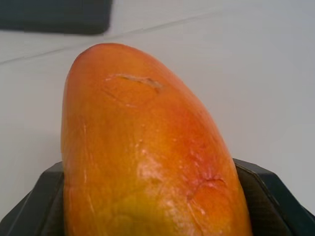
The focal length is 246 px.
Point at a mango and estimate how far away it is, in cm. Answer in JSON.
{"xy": [152, 180], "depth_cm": 5.6}
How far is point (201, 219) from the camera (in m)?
0.056
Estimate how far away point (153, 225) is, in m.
0.054
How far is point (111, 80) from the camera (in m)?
0.068
